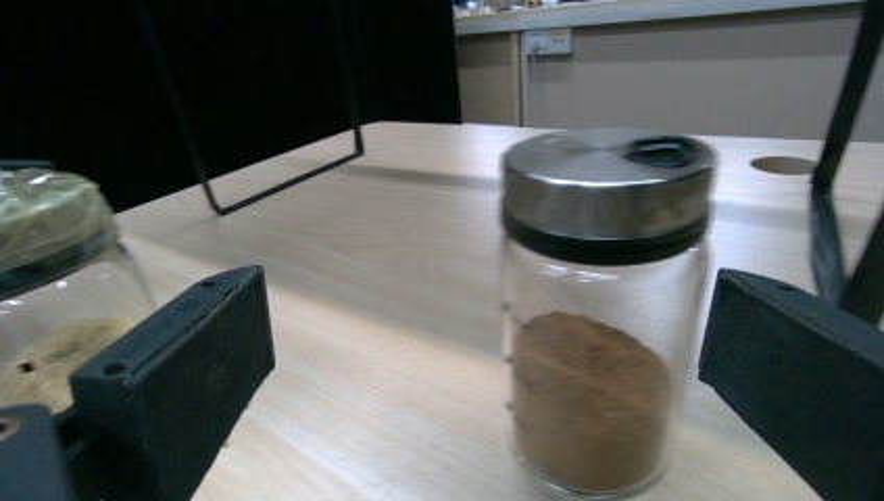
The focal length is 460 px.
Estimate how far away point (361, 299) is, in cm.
27.0
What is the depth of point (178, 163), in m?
0.997
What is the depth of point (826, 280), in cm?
23.2
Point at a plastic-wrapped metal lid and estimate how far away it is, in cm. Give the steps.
Pixel: (605, 186)
Opposite edges: (505, 195), (707, 195)
Apparent span = 707 − 505 = 202 px
True span ≈ 4.9 cm
Distance = focal length × true span / apparent span = 460 × 4.9 / 202 = 11.2 cm
